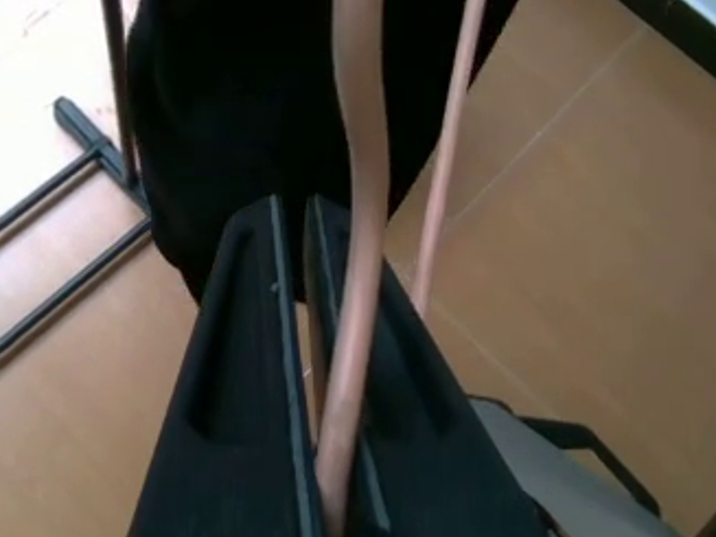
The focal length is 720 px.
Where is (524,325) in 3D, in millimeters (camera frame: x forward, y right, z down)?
(1302, 278, 98)

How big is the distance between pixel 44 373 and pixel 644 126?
4.000ft

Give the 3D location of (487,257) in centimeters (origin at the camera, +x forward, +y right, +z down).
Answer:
(132.7, 22.0, -2.0)

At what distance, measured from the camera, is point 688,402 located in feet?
4.351

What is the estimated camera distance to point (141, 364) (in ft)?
3.654

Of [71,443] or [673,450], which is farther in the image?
[673,450]

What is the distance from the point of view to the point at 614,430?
4.188 feet

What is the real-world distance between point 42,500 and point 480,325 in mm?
771

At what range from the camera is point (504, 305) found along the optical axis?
4.282 ft

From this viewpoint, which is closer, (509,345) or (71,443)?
(71,443)

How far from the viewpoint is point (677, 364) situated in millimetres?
1345

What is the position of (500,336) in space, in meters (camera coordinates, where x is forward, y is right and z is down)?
(1.285, 0.235, 0.116)

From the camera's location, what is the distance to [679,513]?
4.119ft

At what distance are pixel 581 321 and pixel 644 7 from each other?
0.710 meters

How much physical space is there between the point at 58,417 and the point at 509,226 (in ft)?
2.793

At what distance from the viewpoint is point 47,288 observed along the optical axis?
1.110 metres

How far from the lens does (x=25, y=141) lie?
1.181m

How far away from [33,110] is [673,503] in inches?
50.23

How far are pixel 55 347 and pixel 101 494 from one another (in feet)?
0.791

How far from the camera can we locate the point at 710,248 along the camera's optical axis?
1.440 meters

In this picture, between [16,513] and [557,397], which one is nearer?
[16,513]
